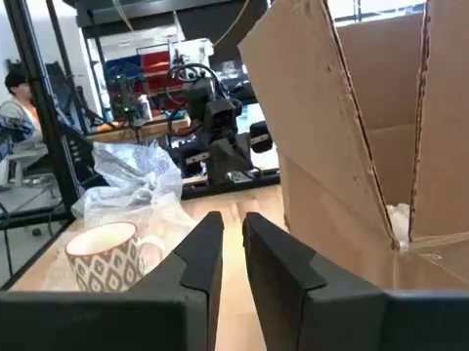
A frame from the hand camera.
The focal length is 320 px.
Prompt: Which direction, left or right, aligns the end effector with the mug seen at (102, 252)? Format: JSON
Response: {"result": "left"}

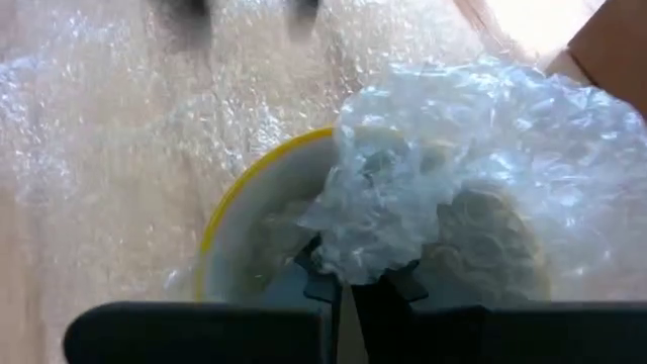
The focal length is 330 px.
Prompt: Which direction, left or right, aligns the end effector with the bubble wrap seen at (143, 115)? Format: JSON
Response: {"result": "left"}

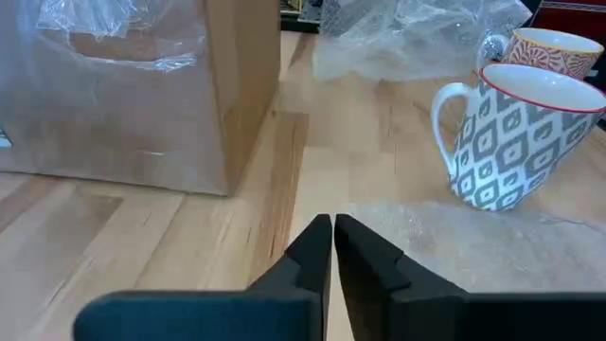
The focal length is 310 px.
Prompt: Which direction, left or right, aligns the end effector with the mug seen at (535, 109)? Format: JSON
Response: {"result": "right"}

